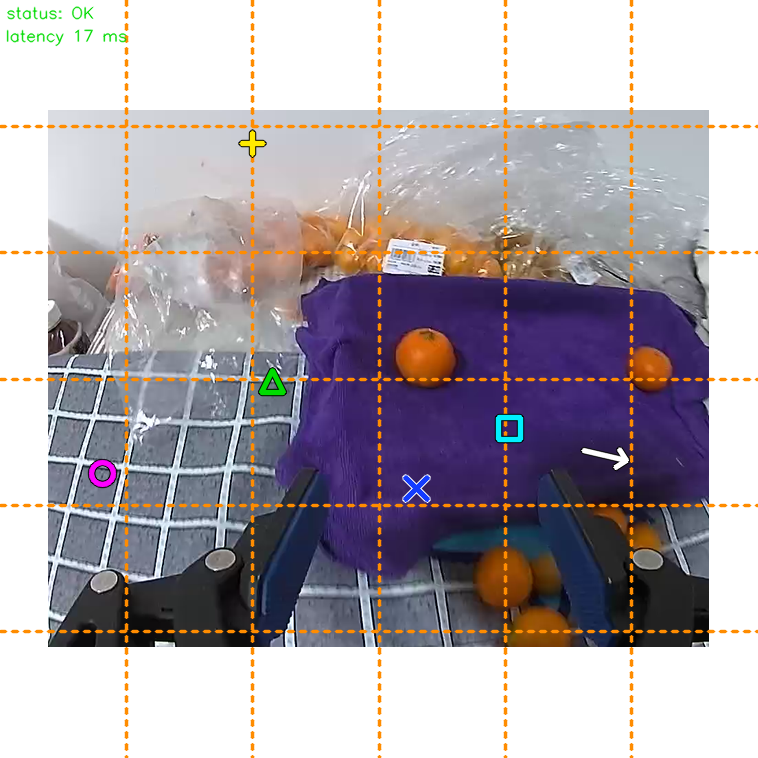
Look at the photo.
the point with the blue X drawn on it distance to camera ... 0.24 m
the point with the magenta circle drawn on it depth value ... 0.25 m
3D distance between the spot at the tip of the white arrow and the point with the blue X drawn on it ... 0.16 m
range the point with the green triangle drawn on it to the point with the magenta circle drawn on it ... 0.15 m
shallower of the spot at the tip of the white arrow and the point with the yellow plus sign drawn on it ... The spot at the tip of the white arrow
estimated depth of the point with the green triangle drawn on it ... 0.31 m
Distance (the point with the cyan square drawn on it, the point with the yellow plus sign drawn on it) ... 0.39 m
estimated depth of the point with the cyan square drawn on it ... 0.29 m
